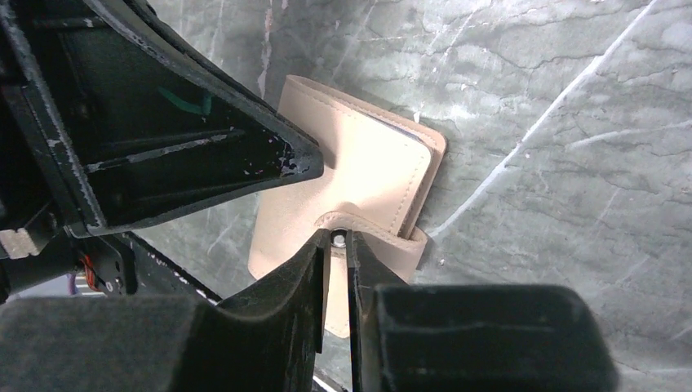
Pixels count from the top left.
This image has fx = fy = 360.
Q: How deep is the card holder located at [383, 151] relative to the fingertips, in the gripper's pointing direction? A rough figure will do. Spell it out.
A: two centimetres
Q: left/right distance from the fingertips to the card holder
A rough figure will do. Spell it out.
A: two centimetres to the right
